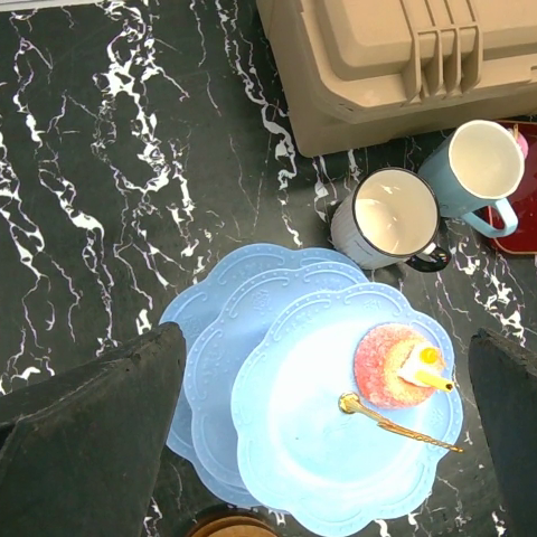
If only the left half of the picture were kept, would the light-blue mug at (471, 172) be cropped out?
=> Yes
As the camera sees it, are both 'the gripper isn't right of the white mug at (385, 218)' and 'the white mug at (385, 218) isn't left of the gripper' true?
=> Yes
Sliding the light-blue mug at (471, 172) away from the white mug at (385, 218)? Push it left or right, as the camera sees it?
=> Right
